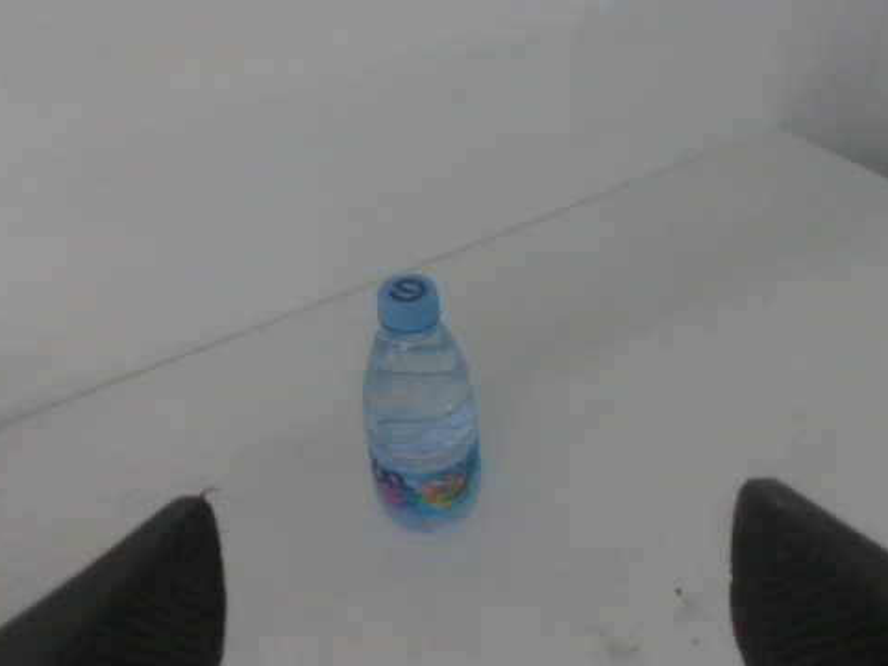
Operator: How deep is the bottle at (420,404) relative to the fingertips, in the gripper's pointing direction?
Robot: 11.8 inches
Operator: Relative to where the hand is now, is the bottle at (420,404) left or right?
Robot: Left
